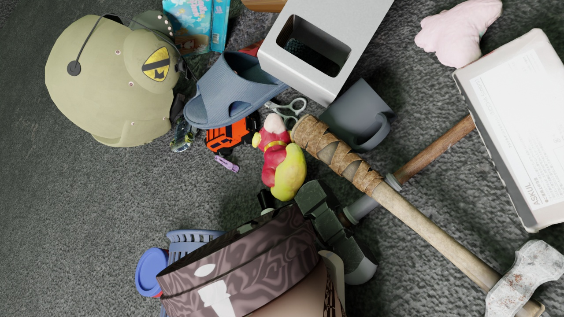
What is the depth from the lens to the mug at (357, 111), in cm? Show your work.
Edges: (338, 97), (380, 142)
Actual size parallel to the image plane ≈ 8.0 cm
Size in the image = √((380 − 338)² + (142 − 97)²) = 62 px
Focal length ≈ 400 px
Depth = focal length × actual size ÷ size in the image = 400 × 8.0 ÷ 62 = 51.6 cm
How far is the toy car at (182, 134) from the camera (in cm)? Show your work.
Edges: (187, 121), (173, 152)
Actual size parallel to the image plane ≈ 6.6 cm
Size in the image = √((187 − 173)² + (152 − 121)²) = 34 px
Depth = focal length × actual size ÷ size in the image = 400 × 6.6 ÷ 34 = 77.6 cm
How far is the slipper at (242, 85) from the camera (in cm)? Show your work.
Edges: (258, 58), (195, 127)
Actual size parallel to the image plane ≈ 15.3 cm
Size in the image = √((258 − 195)² + (127 − 58)²) = 93 px
Depth = focal length × actual size ÷ size in the image = 400 × 15.3 ÷ 93 = 65.8 cm
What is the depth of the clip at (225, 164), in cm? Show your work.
Edges: (214, 157), (238, 170)
Actual size parallel to the image plane ≈ 4.8 cm
Size in the image = √((238 − 214)² + (170 − 157)²) = 27 px
Depth = focal length × actual size ÷ size in the image = 400 × 4.8 ÷ 27 = 71.1 cm
